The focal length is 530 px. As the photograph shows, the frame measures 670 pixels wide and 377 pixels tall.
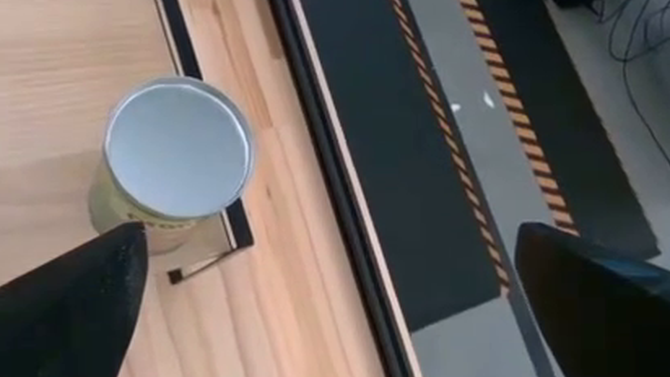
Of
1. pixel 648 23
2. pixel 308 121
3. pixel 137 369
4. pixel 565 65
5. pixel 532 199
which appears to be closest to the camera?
pixel 137 369

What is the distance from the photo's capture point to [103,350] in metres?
0.086

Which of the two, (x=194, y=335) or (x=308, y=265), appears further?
(x=308, y=265)

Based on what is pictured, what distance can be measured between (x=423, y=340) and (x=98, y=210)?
4.620 ft

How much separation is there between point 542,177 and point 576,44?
0.773 meters

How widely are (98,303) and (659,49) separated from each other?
316.6 centimetres

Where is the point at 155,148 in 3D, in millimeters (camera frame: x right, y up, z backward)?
(-80, 18, -228)

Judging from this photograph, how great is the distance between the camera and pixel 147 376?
0.420m

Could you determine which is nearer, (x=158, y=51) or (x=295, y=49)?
(x=158, y=51)

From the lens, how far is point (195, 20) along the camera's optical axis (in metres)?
0.535

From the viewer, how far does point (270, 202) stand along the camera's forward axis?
0.514 metres

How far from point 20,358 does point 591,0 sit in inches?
108.34

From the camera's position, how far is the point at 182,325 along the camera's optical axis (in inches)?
17.44

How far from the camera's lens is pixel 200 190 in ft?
0.772

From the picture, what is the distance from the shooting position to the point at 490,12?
2200 millimetres

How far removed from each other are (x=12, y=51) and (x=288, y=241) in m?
0.292

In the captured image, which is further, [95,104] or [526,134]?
[526,134]

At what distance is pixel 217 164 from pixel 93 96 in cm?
13.3

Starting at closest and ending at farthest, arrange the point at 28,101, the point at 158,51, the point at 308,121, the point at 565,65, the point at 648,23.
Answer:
the point at 28,101 → the point at 158,51 → the point at 308,121 → the point at 565,65 → the point at 648,23

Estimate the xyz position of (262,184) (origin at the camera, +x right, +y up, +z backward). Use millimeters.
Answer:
(-72, 4, -515)

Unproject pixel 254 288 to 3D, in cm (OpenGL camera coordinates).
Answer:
(-7.4, -9.0, -48.2)

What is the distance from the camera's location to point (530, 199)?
1.972m

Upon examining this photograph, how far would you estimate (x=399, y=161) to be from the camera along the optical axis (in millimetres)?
1722
